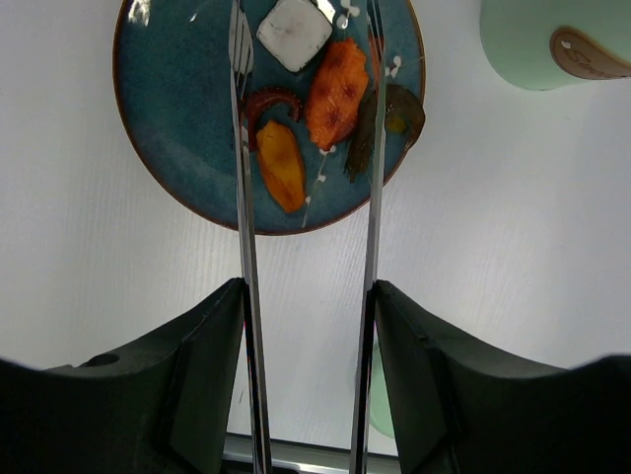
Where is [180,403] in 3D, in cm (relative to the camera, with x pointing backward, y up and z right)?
(-7.8, -3.3, -2.8)

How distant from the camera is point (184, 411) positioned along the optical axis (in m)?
0.080

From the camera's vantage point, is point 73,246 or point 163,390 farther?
point 73,246

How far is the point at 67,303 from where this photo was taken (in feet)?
1.087

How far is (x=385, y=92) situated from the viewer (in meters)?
0.276

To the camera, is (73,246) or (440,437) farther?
(73,246)

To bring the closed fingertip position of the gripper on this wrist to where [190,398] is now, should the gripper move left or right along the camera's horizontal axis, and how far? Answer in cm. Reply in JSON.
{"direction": "left", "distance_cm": 2.6}

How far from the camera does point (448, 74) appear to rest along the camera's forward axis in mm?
295

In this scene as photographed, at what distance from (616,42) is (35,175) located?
39.2 cm

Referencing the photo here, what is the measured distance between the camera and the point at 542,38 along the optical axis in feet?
0.754

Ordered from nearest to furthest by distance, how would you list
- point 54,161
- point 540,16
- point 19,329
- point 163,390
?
point 163,390 < point 540,16 < point 54,161 < point 19,329

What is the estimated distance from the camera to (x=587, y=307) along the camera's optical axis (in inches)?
13.99

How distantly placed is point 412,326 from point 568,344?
0.352 metres

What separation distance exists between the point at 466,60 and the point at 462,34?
0.019m

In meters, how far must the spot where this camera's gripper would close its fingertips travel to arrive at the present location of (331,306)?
0.198

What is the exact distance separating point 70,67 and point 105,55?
0.090 feet

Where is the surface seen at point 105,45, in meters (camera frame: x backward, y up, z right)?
(-0.278, 0.142, -0.154)

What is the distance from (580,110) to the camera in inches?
12.09

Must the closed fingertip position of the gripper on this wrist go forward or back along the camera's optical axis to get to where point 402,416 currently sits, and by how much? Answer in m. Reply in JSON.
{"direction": "back", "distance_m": 0.043}

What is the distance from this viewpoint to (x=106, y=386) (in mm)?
50

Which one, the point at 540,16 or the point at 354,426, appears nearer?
the point at 540,16

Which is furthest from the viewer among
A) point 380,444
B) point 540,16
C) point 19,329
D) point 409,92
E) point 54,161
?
point 380,444

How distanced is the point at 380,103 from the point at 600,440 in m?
0.267

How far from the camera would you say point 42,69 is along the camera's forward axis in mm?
280

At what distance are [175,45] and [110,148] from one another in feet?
0.309

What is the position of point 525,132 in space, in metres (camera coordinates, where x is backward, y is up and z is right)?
(-0.310, 0.088, 0.170)

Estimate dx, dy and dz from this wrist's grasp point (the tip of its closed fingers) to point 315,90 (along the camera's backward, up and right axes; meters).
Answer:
(-0.123, 0.126, 0.000)
